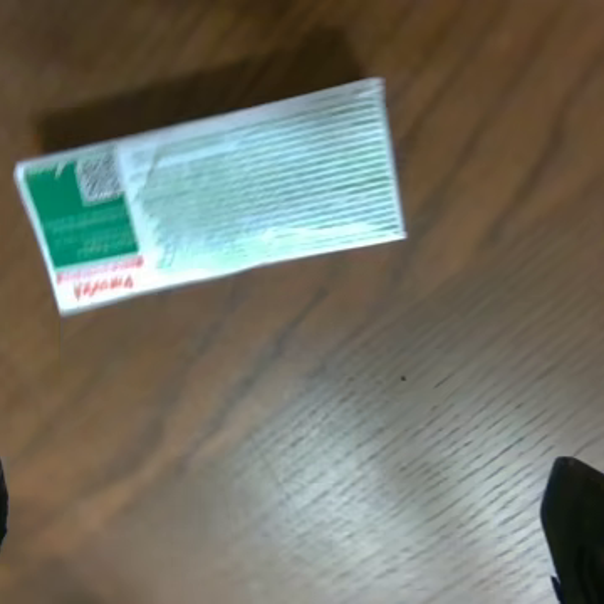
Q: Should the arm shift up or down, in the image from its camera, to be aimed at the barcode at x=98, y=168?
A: up
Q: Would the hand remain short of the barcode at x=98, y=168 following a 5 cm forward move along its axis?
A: yep
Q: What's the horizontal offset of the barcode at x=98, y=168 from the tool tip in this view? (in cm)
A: 5.6 to the left
